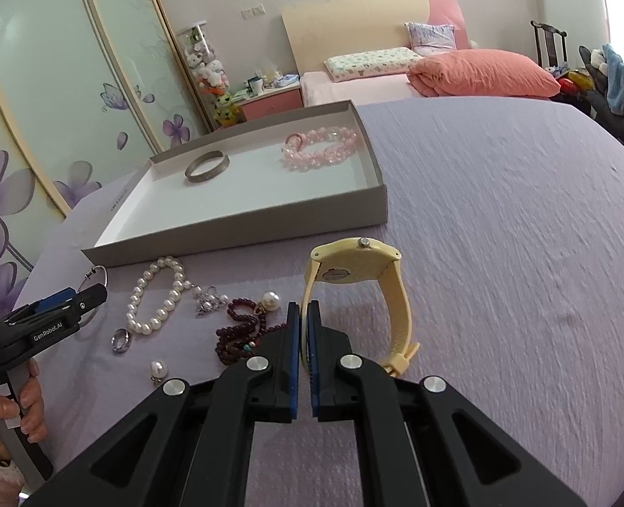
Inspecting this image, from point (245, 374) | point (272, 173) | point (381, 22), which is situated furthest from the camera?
point (381, 22)

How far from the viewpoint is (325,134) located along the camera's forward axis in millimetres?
309

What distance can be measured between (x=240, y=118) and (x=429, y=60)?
148.7 cm

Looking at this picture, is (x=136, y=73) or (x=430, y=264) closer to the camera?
(x=430, y=264)

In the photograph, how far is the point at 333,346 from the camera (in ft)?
0.291

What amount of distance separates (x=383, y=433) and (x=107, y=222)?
0.371m

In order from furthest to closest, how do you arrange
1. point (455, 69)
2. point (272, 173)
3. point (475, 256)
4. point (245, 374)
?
1. point (455, 69)
2. point (272, 173)
3. point (475, 256)
4. point (245, 374)

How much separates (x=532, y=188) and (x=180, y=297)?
32.6 centimetres

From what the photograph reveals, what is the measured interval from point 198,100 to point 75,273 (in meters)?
2.172

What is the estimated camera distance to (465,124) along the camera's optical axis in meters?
0.277

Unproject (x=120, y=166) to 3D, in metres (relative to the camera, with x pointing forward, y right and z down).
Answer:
(1.058, -0.971, -0.431)

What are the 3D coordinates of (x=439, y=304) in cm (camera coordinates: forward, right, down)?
(14.6, 7.6, 3.1)

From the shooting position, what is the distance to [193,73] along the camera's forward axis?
62.11 inches

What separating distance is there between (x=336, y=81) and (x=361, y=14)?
736 mm

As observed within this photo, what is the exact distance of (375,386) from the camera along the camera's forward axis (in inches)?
2.64

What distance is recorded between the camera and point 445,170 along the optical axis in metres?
0.224

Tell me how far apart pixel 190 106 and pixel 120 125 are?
89.4 cm

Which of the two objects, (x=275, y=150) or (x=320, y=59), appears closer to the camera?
(x=275, y=150)

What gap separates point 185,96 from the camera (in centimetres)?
171.1

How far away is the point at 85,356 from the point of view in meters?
0.172

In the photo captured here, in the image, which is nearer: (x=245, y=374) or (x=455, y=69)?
(x=245, y=374)

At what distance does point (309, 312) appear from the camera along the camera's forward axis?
108 mm

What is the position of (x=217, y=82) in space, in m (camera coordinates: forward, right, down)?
(1.660, -0.712, -1.297)
